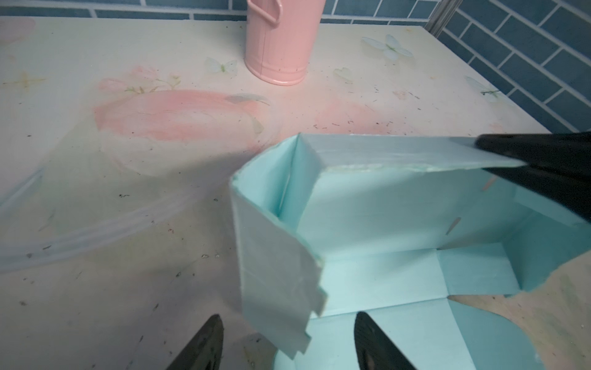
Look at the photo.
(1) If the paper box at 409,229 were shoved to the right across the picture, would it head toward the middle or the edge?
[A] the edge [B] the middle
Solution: A
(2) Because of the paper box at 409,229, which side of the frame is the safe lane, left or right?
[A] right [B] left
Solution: B
